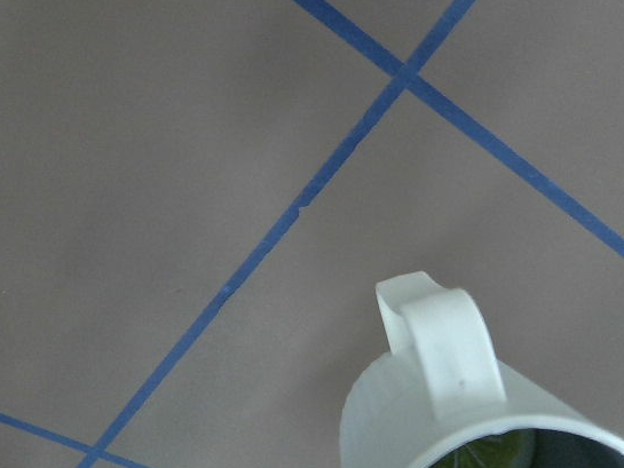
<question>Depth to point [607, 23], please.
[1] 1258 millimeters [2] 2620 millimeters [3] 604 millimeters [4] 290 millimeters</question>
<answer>[4]</answer>
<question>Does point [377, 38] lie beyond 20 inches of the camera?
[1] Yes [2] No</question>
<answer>[2]</answer>
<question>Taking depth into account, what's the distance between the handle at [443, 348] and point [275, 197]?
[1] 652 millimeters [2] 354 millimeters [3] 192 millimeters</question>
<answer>[3]</answer>
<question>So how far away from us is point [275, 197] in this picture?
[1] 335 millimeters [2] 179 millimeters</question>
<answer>[1]</answer>
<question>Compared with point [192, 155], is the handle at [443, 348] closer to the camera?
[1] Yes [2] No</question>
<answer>[1]</answer>
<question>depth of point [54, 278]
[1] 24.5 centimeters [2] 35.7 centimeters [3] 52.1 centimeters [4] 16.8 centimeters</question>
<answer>[2]</answer>
